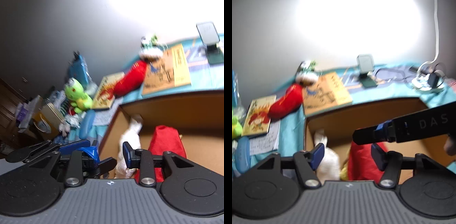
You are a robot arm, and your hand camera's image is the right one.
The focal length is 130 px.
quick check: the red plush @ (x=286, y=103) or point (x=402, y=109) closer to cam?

point (x=402, y=109)

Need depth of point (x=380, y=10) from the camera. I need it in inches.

17.9

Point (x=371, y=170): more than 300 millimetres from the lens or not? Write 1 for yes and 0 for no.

0

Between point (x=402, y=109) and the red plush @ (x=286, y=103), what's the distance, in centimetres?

39.6

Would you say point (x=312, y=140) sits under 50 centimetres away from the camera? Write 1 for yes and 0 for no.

1

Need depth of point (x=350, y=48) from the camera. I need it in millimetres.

570

